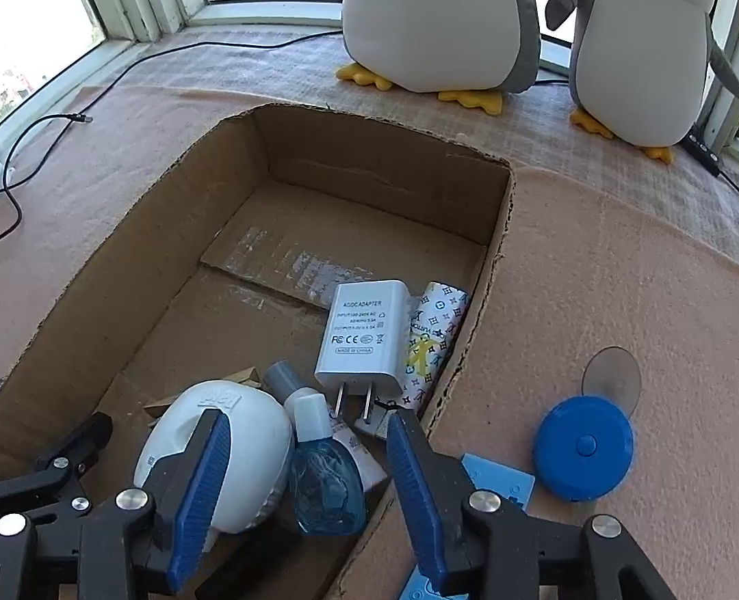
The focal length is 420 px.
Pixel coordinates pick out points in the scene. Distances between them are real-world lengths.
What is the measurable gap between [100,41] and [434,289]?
24.21 inches

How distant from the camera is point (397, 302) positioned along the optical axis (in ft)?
0.60

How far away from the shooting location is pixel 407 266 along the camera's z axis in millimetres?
231

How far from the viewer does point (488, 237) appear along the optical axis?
0.755 ft

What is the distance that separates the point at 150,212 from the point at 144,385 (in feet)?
0.31

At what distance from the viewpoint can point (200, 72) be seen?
393 mm

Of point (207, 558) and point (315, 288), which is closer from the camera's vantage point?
point (207, 558)

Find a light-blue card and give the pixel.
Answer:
(503, 481)

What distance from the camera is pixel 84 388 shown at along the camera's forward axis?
182 mm

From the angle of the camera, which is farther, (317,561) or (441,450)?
(441,450)

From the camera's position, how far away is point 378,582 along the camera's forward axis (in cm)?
15.3

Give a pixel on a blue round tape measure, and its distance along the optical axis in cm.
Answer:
[586,452], 16.4 cm

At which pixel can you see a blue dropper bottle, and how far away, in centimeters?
(325, 469), 15.0 centimeters

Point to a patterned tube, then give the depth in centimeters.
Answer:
[432,339], 19.1 centimeters

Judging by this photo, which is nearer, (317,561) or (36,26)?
(317,561)

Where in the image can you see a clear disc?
(610, 376)

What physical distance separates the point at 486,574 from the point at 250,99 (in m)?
0.39

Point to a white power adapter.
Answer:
(364, 339)

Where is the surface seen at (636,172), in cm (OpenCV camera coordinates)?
(22.5, -10.4, 28.7)

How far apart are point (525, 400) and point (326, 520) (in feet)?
0.37

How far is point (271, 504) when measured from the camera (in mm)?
143

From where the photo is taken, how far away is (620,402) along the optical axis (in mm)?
183

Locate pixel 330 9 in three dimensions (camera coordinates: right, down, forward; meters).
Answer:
(-0.034, -0.354, 0.423)
